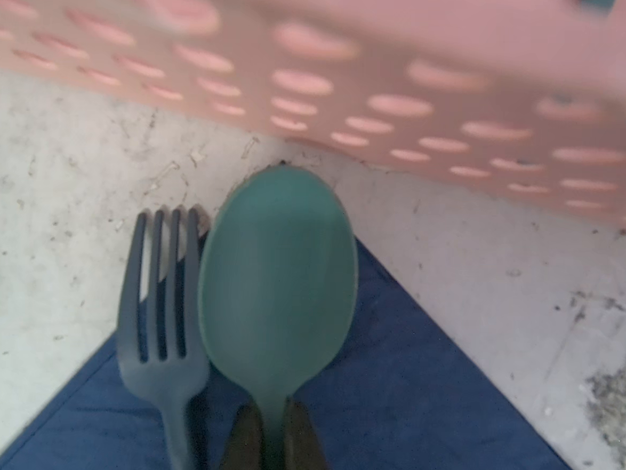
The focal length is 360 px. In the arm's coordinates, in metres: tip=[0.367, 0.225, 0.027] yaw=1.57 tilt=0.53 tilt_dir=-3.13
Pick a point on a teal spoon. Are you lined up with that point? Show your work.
Teal spoon: pixel (275, 283)
Where the gripper would land: (264, 406)
Offset right in the image ≈ 0.003 m
Offset up in the image ≈ 0.035 m
Image right, in the arm's axes = (cos(yaw), sin(yaw)) = (cos(1.57), sin(1.57)) = (0.001, 1.000)
Image up, in the arm's axes = (-sin(yaw), cos(yaw)) = (-1.000, 0.001)
Move = offset right × image right + offset up × image up = 0.003 × (0.001, 1.000) + 0.035 × (-1.000, 0.001) = (-0.035, 0.003) m
Target = tip + move = (0.367, 0.225) + (-0.035, 0.003) = (0.332, 0.228) m
Length of the move = √((-0.035)² + 0.003²) = 0.035 m
Lined up (within 0.02 m)? 0.035 ≥ 0.02, so no
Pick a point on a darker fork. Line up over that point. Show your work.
Darker fork: pixel (159, 328)
Where the gripper would land: (264, 406)
Offset right in the image ≈ -0.026 m
Offset up in the image ≈ 0.024 m
Image right, in the arm's axes = (cos(yaw), sin(yaw)) = (cos(1.57), sin(1.57)) = (0.001, 1.000)
Image up, in the arm's axes = (-sin(yaw), cos(yaw)) = (-1.000, 0.001)
Move = offset right × image right + offset up × image up = -0.026 × (0.001, 1.000) + 0.024 × (-1.000, 0.001) = (-0.024, -0.026) m
Target = tip + move = (0.367, 0.225) + (-0.024, -0.026) = (0.343, 0.199) m
Length of the move = √((-0.024)² + (-0.026)²) = 0.035 m
Lined up to begin with (within 0.02 m)? 0.035 ≥ 0.02, so no
